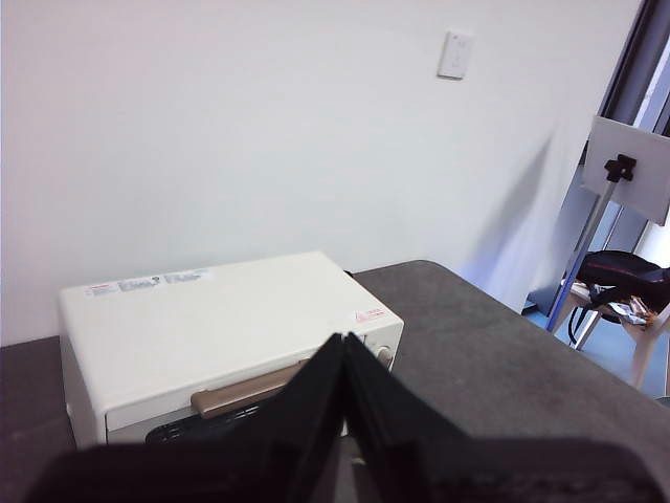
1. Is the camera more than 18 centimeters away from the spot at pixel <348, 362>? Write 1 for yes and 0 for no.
0
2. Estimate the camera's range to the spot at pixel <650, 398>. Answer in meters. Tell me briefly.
The spot at pixel <650, 398> appears at a camera distance of 0.904 meters.
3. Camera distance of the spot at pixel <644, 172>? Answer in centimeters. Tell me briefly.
The distance between the lens and the spot at pixel <644, 172> is 118.1 centimeters.
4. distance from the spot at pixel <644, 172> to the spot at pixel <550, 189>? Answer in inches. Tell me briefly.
distance from the spot at pixel <644, 172> to the spot at pixel <550, 189> is roughly 13.7 inches
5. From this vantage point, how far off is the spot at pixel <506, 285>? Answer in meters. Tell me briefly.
From where the picture was taken, the spot at pixel <506, 285> is about 1.633 meters away.
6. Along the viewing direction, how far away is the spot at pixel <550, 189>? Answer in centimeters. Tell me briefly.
In camera coordinates, the spot at pixel <550, 189> has a depth of 151.9 centimeters.
